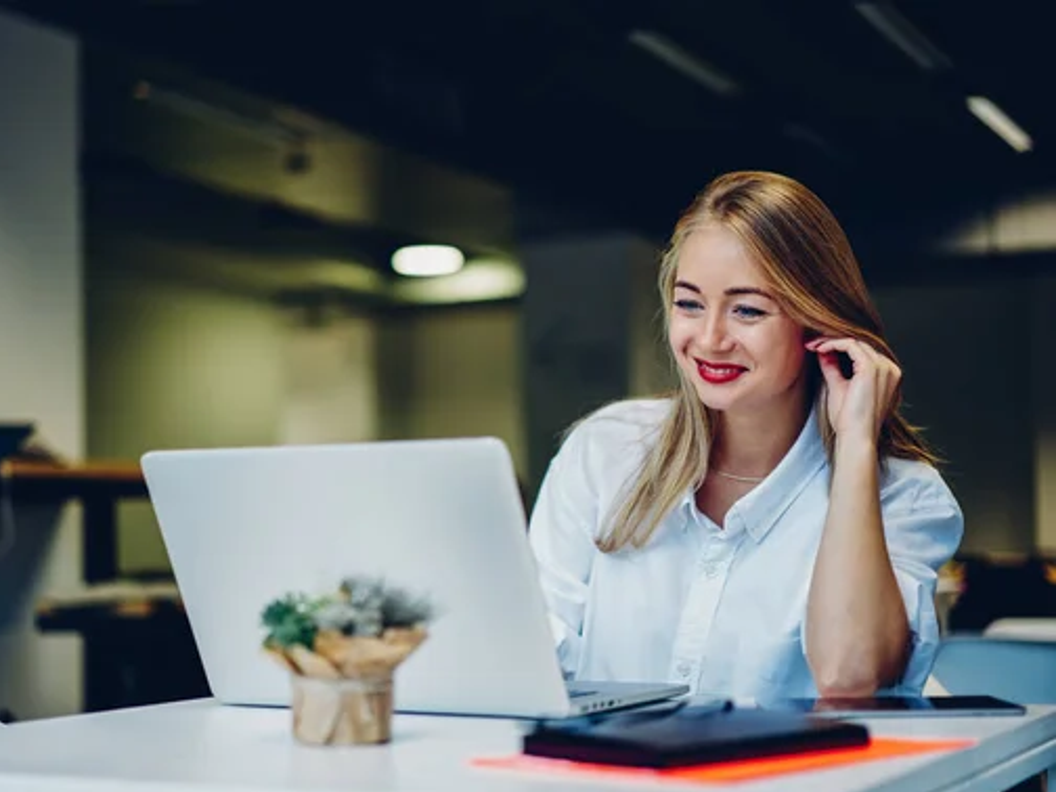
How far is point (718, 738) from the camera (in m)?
1.149
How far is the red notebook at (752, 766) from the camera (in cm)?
113.3
